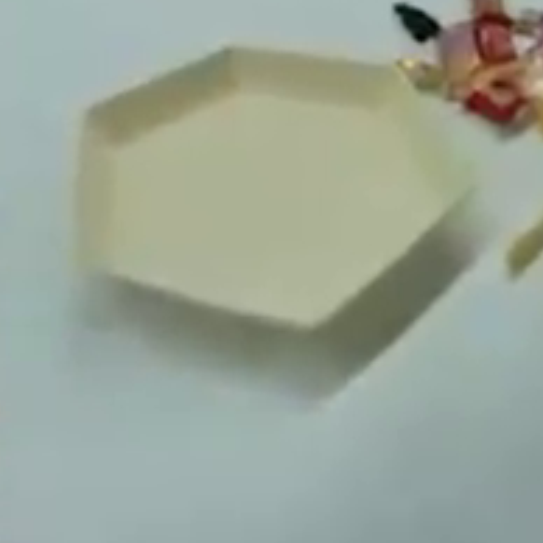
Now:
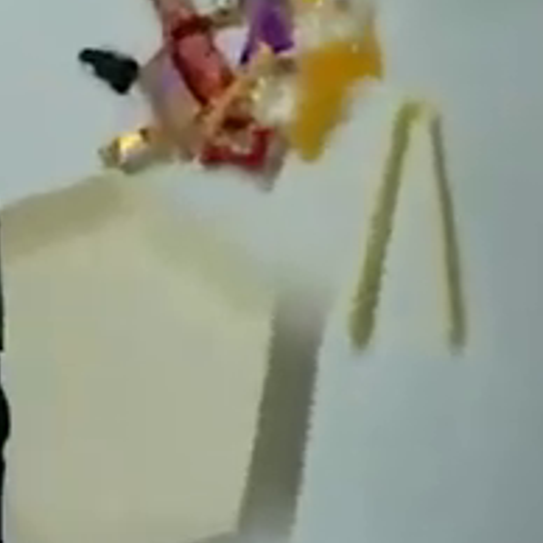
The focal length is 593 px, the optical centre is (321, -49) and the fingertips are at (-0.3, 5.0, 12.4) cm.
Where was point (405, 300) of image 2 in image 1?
out of view
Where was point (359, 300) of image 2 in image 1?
[522, 245]
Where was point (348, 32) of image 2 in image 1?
out of view
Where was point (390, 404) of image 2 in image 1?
[510, 323]
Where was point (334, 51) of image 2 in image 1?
out of view
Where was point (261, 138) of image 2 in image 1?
[517, 102]
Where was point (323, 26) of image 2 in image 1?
out of view
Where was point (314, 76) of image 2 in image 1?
out of view
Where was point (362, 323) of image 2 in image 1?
[520, 260]
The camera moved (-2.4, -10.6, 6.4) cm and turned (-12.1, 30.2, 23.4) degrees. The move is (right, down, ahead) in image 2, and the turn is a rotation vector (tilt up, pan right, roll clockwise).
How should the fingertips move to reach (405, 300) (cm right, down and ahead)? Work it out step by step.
Same point in image 1: out of view, so can't triangulate
Estimated depth: about 24.9 cm
Right of the camera: about 4.1 cm
Down from the camera: about 16.9 cm
Offset = (right, down, depth) - fingertips = (4.1, 16.9, 24.9) - (-0.3, 5.0, 12.4) = (4.4, 11.9, 12.5) cm
Is that point where the fingertips would close? no
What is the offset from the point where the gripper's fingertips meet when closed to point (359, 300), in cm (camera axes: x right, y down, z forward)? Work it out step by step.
Same point in image 1: (522, 245)
Lens distortion: too large to triangulate
Estimated depth: about 25.2 cm
Right of the camera: about 1.9 cm
Down from the camera: about 17.0 cm
Offset = (right, down, depth) - fingertips = (1.9, 17.0, 25.2) - (-0.3, 5.0, 12.4) = (2.2, 12.0, 12.8) cm
Is that point where the fingertips would close? no
